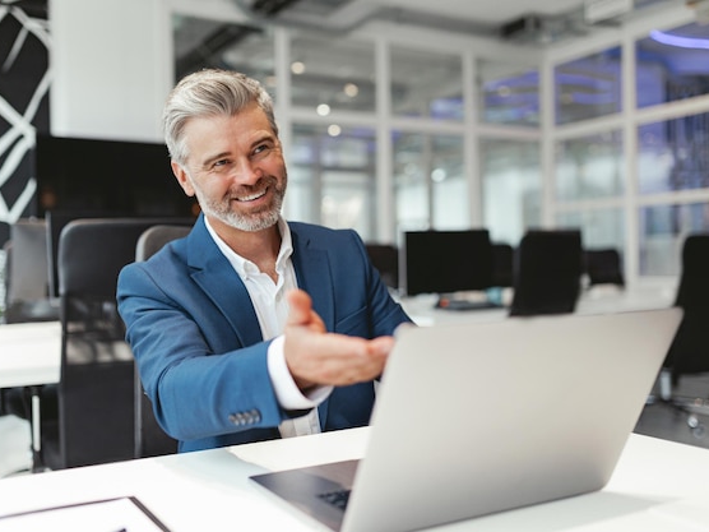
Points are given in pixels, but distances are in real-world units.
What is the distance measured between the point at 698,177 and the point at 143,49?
5.76 meters

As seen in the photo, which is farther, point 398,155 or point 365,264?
point 398,155

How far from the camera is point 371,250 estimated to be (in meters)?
4.63

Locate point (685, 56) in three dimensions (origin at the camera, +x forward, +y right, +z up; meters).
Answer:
(7.66, 3.55, 2.24)

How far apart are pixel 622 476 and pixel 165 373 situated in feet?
2.21

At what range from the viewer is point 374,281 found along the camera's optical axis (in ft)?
5.28

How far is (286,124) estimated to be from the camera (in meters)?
7.42

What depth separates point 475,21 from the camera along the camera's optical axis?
8290 millimetres

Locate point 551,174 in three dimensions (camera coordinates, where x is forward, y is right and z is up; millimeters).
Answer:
(9237, 2556, 1192)

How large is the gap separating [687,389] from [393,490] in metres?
5.67

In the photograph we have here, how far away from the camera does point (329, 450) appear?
1071mm

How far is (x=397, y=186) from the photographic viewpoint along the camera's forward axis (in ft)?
27.3

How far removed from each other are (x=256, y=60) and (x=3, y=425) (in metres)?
4.33

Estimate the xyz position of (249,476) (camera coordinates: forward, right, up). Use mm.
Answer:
(950, -142, -283)

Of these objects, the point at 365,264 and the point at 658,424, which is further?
the point at 658,424

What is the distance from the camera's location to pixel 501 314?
405cm

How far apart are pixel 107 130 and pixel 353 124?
108 inches

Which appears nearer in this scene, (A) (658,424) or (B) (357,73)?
(A) (658,424)

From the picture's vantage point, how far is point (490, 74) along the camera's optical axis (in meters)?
8.96

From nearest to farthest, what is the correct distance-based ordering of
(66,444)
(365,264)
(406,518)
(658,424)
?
(406,518) → (365,264) → (66,444) → (658,424)

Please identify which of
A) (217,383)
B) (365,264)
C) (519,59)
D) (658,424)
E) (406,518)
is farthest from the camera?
(519,59)

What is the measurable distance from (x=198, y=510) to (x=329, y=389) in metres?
0.21

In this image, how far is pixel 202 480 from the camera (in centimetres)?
94
